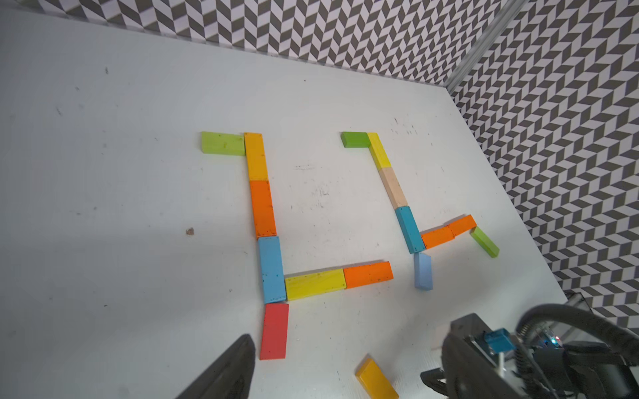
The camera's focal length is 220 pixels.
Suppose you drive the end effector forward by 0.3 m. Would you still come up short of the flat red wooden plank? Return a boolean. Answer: false
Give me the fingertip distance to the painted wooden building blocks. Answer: ~0.276 m
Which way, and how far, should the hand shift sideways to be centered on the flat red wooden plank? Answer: left: 0.080 m
